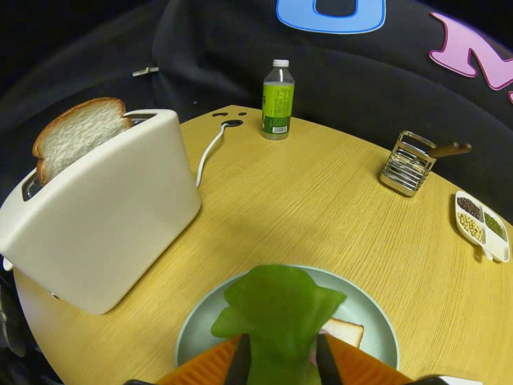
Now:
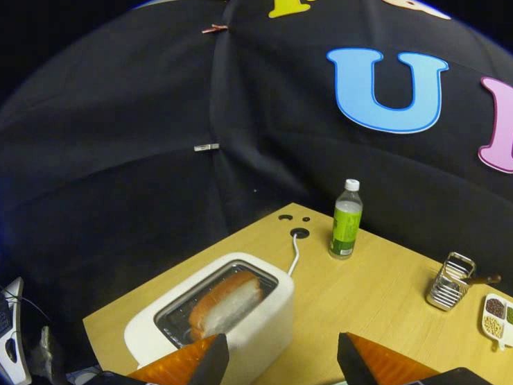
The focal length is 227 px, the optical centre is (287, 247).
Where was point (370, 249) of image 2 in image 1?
[311, 134]
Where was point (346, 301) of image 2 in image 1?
[276, 176]
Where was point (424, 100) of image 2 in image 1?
[368, 10]
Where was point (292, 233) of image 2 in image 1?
[223, 124]
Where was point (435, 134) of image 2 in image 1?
[381, 36]
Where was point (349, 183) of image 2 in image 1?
[278, 61]
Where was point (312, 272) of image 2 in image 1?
[239, 150]
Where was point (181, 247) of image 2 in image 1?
hidden
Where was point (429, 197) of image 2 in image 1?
[378, 88]
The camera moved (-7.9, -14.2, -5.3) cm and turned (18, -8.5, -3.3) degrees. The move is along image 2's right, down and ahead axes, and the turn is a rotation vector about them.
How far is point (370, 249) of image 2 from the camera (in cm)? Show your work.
In image 1: (311, 134)
Lens distortion: too large to triangulate
Depth by eye ≈ 59.9 cm
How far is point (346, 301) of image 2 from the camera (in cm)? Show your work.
In image 1: (276, 176)
Lens distortion: too large to triangulate
Depth by eye ≈ 44.2 cm
